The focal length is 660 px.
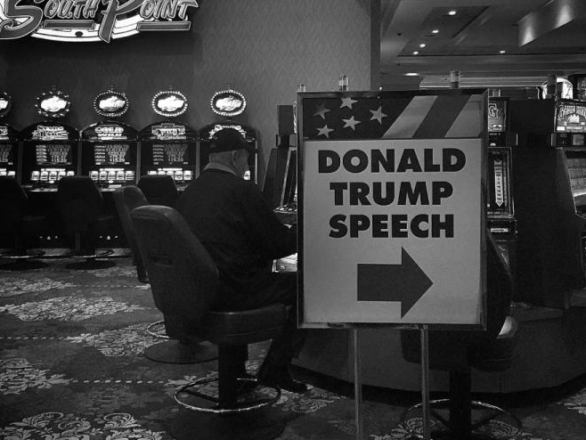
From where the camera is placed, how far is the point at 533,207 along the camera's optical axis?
297 cm

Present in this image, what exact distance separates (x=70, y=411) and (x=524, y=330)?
196 cm

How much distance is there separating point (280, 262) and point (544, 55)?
13.6 m

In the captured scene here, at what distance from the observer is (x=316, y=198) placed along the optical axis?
151 centimetres

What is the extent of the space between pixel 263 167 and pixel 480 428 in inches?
191

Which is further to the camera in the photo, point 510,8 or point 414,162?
point 510,8

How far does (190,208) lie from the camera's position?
104 inches

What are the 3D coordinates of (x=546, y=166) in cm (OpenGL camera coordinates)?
(112, 24, -292)

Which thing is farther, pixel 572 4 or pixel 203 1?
pixel 572 4

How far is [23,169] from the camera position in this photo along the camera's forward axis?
6.95 metres

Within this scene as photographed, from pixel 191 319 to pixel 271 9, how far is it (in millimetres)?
5303

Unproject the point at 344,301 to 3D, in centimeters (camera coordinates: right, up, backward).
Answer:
(12, -18, -152)

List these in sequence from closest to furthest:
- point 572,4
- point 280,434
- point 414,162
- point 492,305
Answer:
point 414,162 → point 492,305 → point 280,434 → point 572,4

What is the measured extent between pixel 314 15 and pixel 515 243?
462cm

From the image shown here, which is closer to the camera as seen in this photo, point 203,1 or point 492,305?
point 492,305

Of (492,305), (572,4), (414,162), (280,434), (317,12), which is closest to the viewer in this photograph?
(414,162)

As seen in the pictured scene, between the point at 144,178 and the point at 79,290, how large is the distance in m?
1.33

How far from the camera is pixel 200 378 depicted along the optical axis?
10.3 feet

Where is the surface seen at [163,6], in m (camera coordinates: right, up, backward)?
(-1.38, 2.28, -6.99)

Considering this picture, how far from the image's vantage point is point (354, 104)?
151 centimetres

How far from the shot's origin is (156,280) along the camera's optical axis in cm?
255

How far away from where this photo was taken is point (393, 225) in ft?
4.92

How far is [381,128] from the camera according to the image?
1.51 metres
